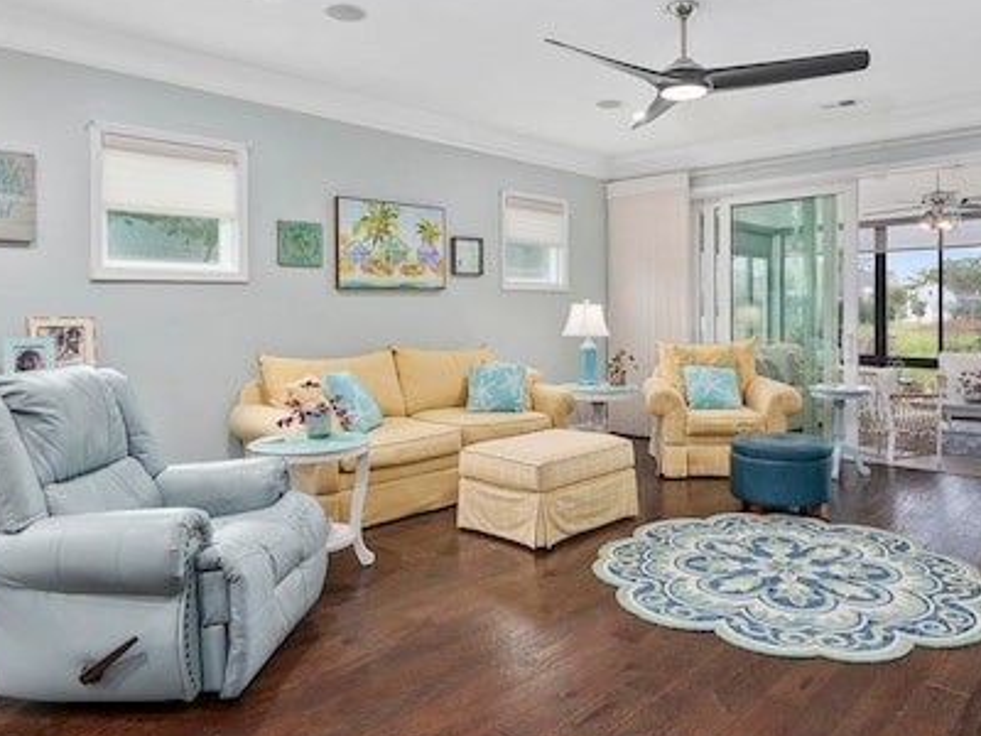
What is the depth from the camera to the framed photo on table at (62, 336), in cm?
376.4
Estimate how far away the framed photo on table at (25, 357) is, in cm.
354.5
